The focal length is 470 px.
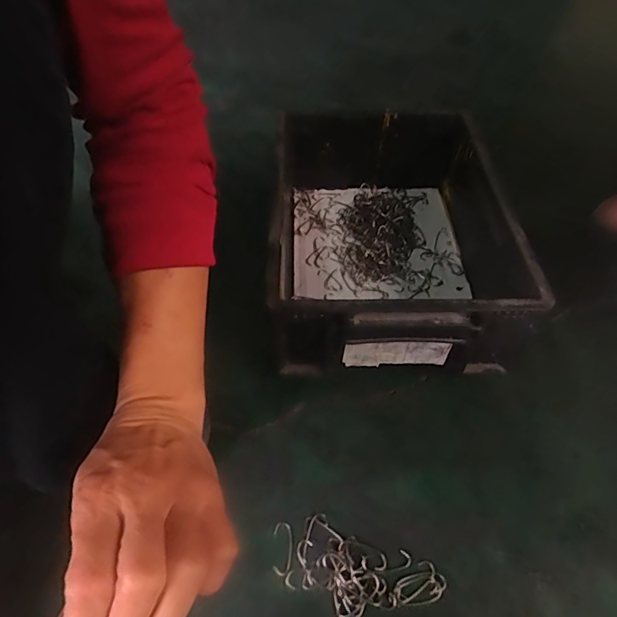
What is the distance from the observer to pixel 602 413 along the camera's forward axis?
487 millimetres

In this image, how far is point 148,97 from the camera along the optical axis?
26.3cm

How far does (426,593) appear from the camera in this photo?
1.234 feet

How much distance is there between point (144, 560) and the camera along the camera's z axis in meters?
0.182

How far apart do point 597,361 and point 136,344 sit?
48.4cm

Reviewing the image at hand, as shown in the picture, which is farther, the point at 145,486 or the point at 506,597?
the point at 506,597

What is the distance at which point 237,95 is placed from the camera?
2.713 ft

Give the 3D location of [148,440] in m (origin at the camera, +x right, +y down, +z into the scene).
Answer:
(-0.083, 0.068, 0.243)

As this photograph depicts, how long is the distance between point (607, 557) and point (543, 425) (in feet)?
0.399

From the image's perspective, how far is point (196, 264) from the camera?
292 millimetres

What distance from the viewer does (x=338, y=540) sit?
0.398 meters

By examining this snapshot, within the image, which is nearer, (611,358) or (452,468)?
(452,468)

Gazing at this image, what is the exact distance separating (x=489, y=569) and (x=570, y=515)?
9.8 cm

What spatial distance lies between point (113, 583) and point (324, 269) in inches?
17.22

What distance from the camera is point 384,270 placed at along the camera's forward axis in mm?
582

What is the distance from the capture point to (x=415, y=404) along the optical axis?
0.477 meters

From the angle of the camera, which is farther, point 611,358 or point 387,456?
point 611,358

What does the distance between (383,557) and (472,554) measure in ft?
0.250

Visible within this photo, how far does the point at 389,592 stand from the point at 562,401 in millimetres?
265

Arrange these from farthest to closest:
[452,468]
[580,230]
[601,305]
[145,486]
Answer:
[580,230]
[601,305]
[452,468]
[145,486]

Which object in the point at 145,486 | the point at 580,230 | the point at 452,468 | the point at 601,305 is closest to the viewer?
the point at 145,486

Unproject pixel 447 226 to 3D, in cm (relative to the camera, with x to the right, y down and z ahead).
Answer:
(18.4, -10.9, 62.3)

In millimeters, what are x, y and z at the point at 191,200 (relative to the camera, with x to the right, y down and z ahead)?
(-71, -66, 285)
